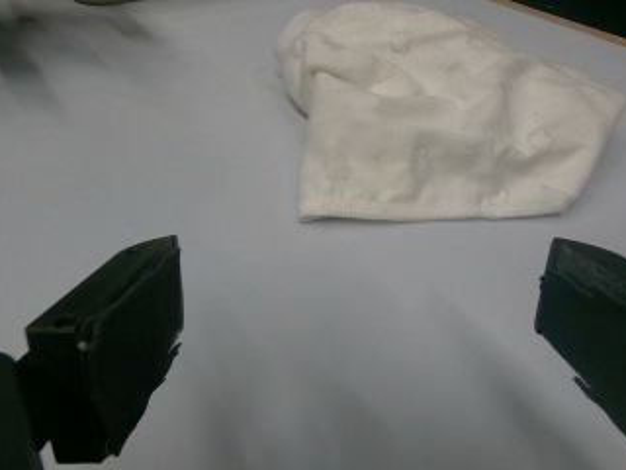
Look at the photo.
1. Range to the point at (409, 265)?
18.1 centimetres.
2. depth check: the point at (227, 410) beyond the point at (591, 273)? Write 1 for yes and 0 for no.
1
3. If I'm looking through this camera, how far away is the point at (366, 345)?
15.2 centimetres.
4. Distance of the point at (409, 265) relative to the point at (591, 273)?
10.5 centimetres.
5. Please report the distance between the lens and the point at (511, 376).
14.6 centimetres.
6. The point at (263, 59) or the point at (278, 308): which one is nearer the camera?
The point at (278, 308).
